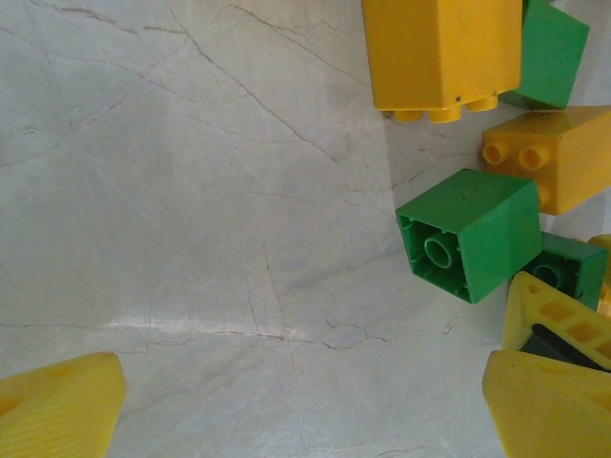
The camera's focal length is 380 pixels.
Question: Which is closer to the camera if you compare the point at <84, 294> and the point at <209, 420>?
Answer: The point at <84, 294> is closer.

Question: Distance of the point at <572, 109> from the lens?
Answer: Close to 15.0 centimetres.

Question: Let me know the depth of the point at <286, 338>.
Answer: Approximately 13.9 centimetres.

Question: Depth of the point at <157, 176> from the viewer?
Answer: That's 10.4 centimetres.

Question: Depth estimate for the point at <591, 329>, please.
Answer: 13.4 centimetres, roughly.

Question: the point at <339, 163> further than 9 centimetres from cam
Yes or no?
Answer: Yes.

